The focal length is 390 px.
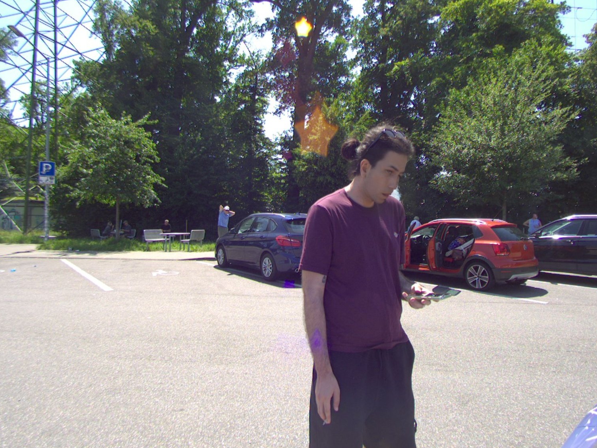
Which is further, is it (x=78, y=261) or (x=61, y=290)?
(x=78, y=261)

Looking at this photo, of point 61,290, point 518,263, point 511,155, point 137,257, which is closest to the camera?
point 61,290

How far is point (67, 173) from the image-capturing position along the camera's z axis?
29.2m

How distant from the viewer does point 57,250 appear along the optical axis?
15.9 m

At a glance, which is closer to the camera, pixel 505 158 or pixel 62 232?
pixel 505 158

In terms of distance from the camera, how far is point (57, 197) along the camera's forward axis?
28.9 metres

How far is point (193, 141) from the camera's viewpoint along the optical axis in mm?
26699

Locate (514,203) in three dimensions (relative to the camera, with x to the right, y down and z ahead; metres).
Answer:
(11.75, -1.08, 21.99)

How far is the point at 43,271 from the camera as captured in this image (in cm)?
1031

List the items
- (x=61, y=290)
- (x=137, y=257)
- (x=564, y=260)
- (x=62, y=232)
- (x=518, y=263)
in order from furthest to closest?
1. (x=62, y=232)
2. (x=137, y=257)
3. (x=564, y=260)
4. (x=518, y=263)
5. (x=61, y=290)

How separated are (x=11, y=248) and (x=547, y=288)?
19.2 meters

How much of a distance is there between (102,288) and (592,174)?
22.8 metres

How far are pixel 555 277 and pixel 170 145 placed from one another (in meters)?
22.7

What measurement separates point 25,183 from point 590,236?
121 feet

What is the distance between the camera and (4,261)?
40.2ft

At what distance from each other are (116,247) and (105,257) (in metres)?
2.74

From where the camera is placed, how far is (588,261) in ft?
30.7

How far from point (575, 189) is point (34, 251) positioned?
2466cm

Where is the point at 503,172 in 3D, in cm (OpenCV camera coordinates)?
(906, -219, 1775)

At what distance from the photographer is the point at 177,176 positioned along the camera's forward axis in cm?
2677

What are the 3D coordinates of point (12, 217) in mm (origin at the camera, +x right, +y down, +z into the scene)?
(-27351, -666, 36781)

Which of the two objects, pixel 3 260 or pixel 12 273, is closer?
pixel 12 273

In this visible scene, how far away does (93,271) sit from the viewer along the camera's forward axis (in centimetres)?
1025
